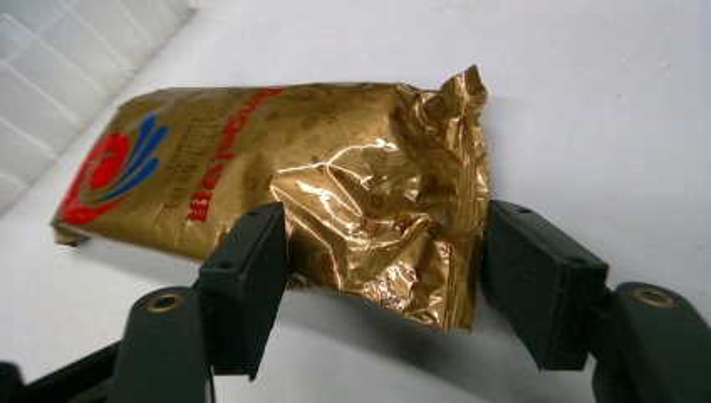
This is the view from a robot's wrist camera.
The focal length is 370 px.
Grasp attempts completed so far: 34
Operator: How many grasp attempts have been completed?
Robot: 34 grasp attempts
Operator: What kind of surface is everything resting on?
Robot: Everything is resting on a plain, smooth white surface.
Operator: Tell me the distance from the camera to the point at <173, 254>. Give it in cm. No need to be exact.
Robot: About 13cm.
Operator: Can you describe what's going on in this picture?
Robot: A shiny gold packet with red lettering lies between the two dark jaws of a gripper. The packet rests on a plain white surface, and part of a pale grid-like object shows in the upper left corner.
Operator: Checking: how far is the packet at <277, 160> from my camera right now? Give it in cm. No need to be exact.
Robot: About 13cm.
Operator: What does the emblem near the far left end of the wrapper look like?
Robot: It has a red rounded shape with curved blue streaks beside it.
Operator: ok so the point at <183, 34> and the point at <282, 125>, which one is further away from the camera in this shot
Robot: The point at <183, 34>.
